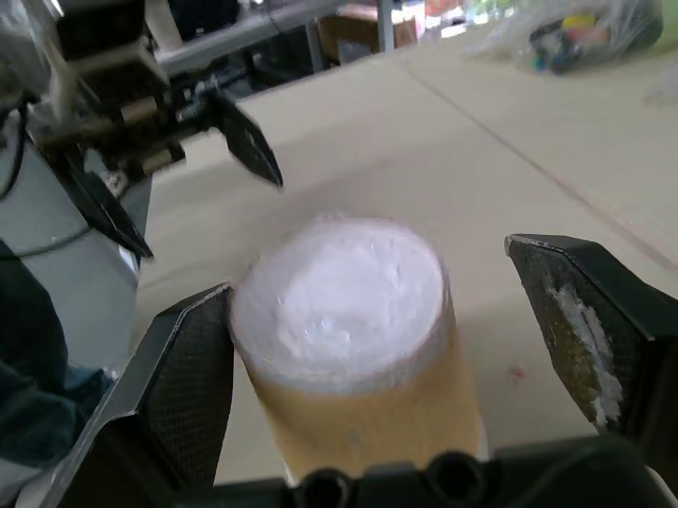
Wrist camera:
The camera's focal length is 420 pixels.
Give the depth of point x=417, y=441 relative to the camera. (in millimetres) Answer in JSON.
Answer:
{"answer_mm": 94}
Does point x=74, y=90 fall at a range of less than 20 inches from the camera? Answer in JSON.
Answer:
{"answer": true}
